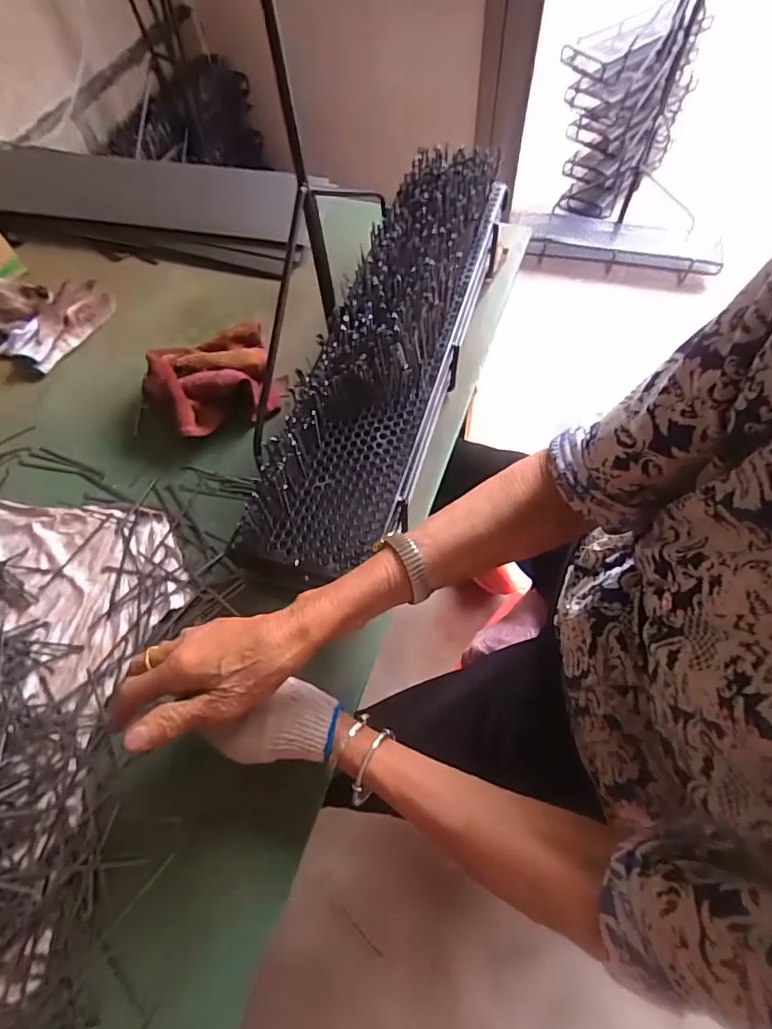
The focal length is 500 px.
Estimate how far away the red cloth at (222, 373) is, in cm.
64.1
